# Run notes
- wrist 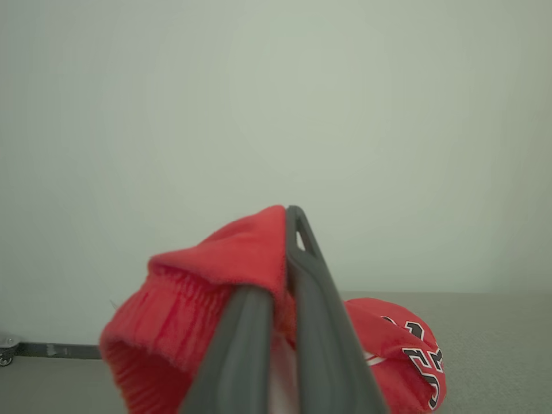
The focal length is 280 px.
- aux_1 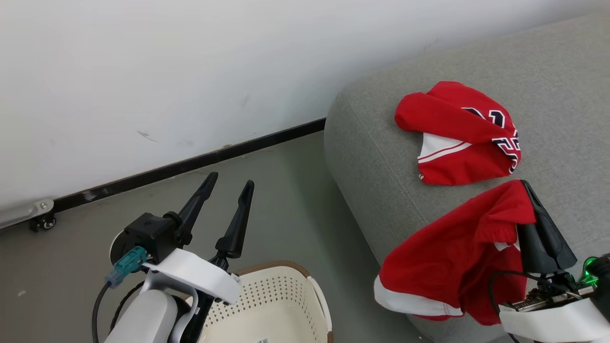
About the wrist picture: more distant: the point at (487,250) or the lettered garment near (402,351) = The point at (487,250).
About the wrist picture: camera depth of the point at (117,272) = 85.1 cm.
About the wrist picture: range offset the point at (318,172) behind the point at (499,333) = 33.0 cm.
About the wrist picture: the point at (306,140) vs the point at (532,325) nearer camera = The point at (532,325).
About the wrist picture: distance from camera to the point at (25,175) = 79.0 cm.
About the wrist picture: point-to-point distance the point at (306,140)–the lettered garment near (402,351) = 60.9 cm.
